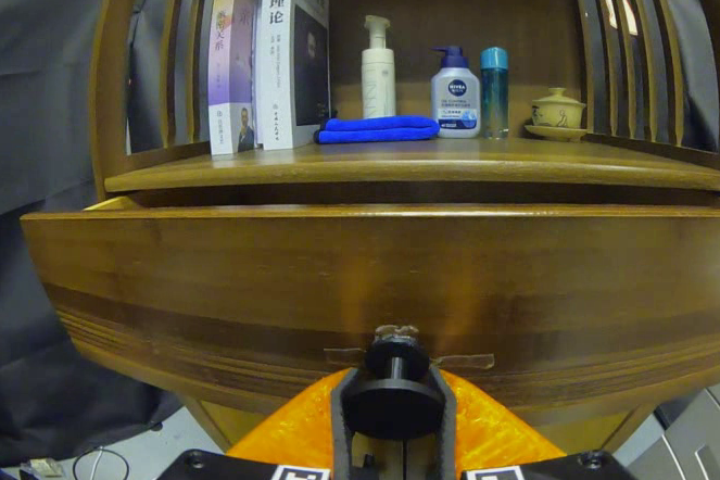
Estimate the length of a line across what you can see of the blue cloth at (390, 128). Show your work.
Physical size ≈ 13.1 cm
Edges: (318, 131), (437, 127)
Size in pixels = √((437 − 318)² + (131 − 127)²) = 119 px
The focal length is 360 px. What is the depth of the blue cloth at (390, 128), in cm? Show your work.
Distance = focal length × physical size / size in pixels = 360 × 13.1 / 119 = 39.6 cm
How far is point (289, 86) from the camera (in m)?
0.318
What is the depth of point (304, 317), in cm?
14.0
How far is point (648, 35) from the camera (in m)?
0.262
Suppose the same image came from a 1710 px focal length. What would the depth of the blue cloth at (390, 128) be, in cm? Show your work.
Distance = focal length × physical size / size in pixels = 1710 × 13.1 / 119 = 188.2 cm
